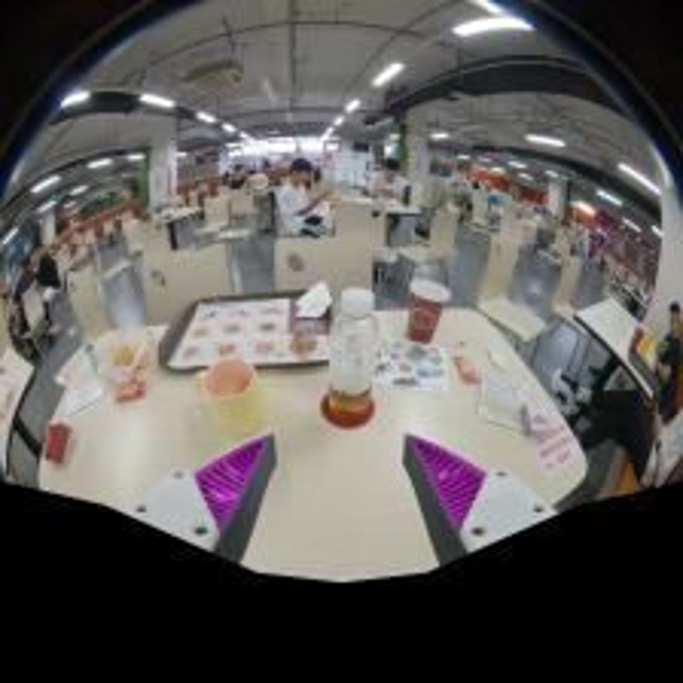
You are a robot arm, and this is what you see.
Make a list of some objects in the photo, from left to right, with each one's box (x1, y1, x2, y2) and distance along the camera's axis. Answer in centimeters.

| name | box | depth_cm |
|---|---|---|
| food wrapper | [98, 329, 156, 387] | 45.2 |
| red sauce packet | [116, 381, 146, 402] | 41.0 |
| beige chair | [143, 244, 232, 326] | 78.8 |
| brown serving tray | [159, 290, 332, 375] | 58.0 |
| sticker sheet | [171, 299, 329, 369] | 59.2 |
| beige chair | [192, 195, 232, 241] | 306.8 |
| yellow mug | [195, 360, 265, 436] | 41.9 |
| beige chair | [274, 235, 372, 296] | 89.6 |
| crumpled white napkin | [296, 281, 332, 317] | 66.4 |
| clear bottle | [329, 287, 381, 421] | 32.6 |
| sticker sheet | [375, 338, 451, 396] | 53.2 |
| beige chair | [396, 210, 457, 284] | 192.7 |
| red paper cup | [409, 281, 451, 345] | 51.9 |
| red sauce packet | [454, 357, 479, 384] | 51.3 |
| beige chair | [476, 235, 546, 342] | 149.9 |

